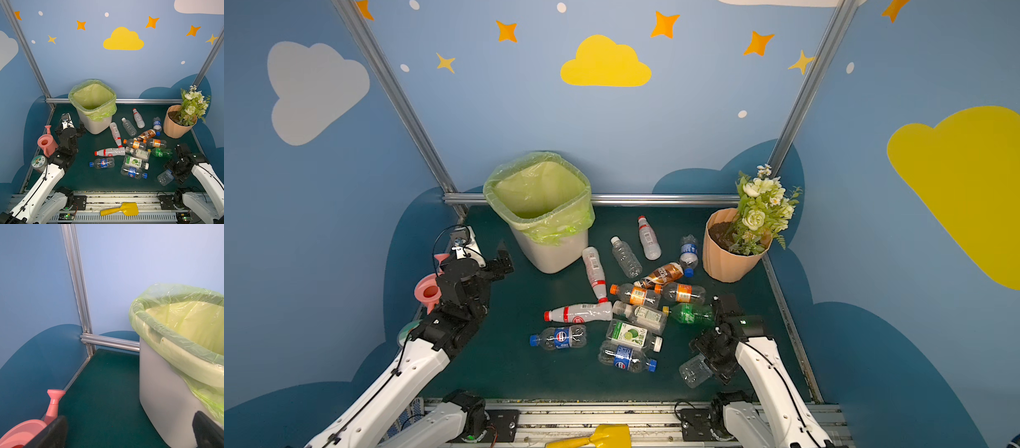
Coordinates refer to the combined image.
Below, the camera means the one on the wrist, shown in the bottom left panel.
[INFO] the pink watering can at <28, 431> horizontal side vs hand: Left.
[INFO] forward gap from the fingertips along the tool axis to the pink watering can at <28, 431>: 9 cm.
[INFO] wrist frame vert delta from the tool axis to the pink watering can at <28, 431>: Down by 16 cm.
